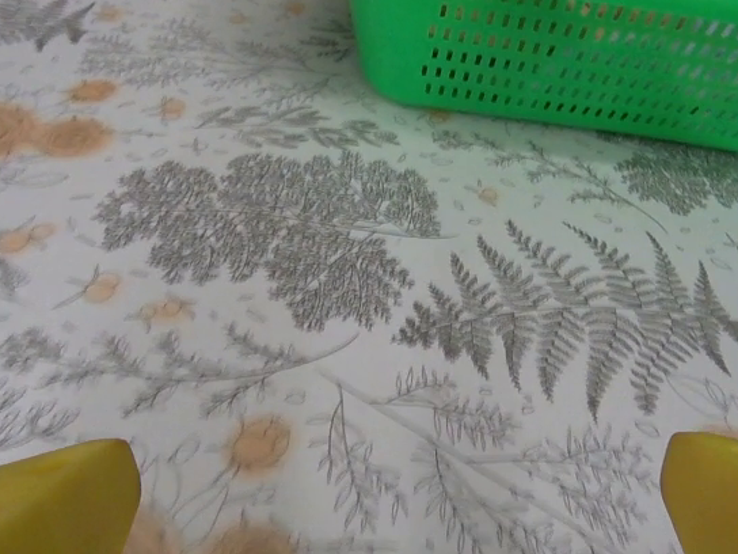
closer to camera (point (295, 379) vs point (440, 166))	Point (295, 379).
closer to camera (point (16, 202) vs point (113, 344))	Point (113, 344).
closer to camera (point (163, 296) vs point (273, 86))	Point (163, 296).
point (158, 454) depth value	179 millimetres.
Euclidean distance point (163, 296) to point (440, 166)	149 millimetres.
